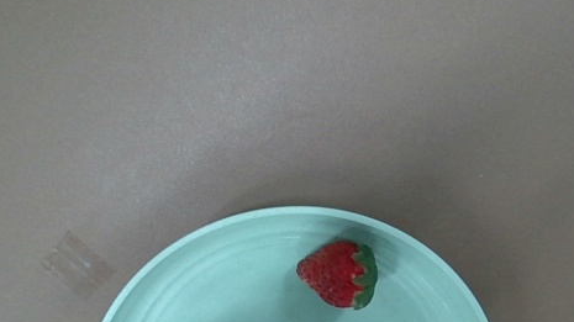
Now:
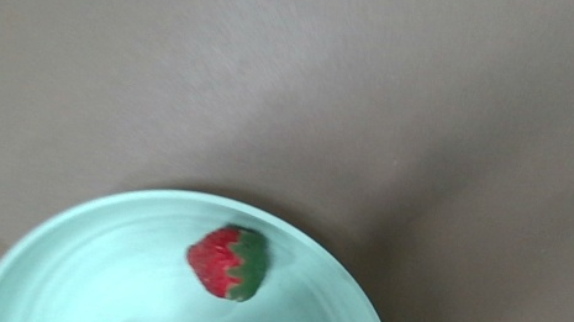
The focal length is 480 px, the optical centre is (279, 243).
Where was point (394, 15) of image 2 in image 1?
[475, 48]
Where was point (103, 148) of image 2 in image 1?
[213, 173]
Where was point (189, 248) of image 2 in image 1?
[303, 261]
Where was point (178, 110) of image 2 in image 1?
[285, 135]
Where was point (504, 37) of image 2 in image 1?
[567, 65]
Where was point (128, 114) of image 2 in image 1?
[239, 140]
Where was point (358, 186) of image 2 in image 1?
[448, 199]
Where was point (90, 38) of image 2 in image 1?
[204, 72]
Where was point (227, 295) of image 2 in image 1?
[353, 303]
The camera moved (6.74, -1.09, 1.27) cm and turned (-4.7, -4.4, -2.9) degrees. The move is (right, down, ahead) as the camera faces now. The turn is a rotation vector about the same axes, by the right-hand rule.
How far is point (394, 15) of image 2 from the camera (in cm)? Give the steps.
In image 1: (475, 48)
Lens distortion: small
Without the rotation = (475, 48) rotated by (4.7, 4.4, 2.9) degrees = (540, 4)
Disparity in x = 540 - 394 = 146 px
Pixels from centre = 540 - 279 = 261 px
Depth = (focal length * move right - pixels from centre * move ahead) / disparity = (480 * 6.74 - 261 * 1.27) / 146 = (3235.2 - 331.47) / 146 = 2903.73 / 146 = 19.9 cm
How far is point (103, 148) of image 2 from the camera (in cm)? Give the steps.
In image 1: (213, 173)
Lens distortion: small
Without the rotation = (213, 173) rotated by (4.7, 4.4, 2.9) degrees = (254, 131)
Disparity in x = 254 - 103 = 151 px
Pixels from centre = 254 - 279 = -25 px
Depth = (focal length * move right - pixels from centre * move ahead) / disparity = (480 * 6.74 - (-25) * 1.27) / 151 = (3235.2 - (-31.75)) / 151 = 3266.95 / 151 = 21.6 cm
